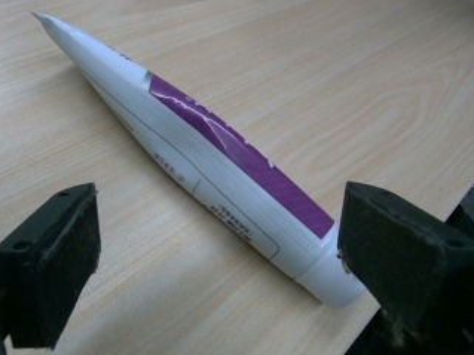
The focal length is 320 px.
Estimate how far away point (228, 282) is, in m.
0.137
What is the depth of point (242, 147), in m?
0.136
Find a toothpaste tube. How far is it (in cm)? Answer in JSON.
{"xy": [217, 165], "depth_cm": 13.6}
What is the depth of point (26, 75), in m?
0.187
